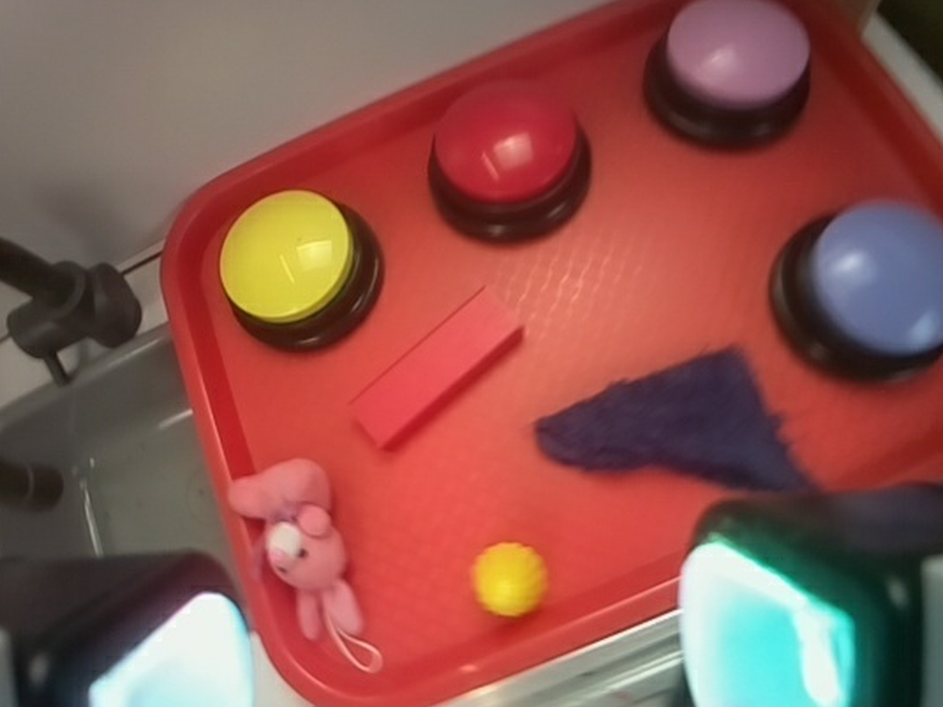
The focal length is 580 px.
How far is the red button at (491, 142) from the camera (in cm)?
29.6
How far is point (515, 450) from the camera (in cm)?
28.0
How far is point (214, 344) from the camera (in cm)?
31.5
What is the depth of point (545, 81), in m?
0.333
